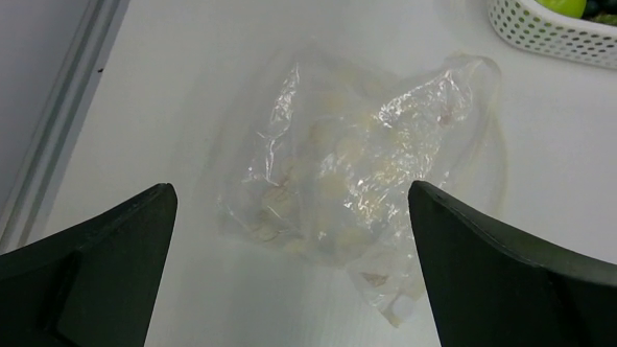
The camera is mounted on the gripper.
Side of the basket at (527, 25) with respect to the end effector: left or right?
right
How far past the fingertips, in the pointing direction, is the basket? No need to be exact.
28 cm
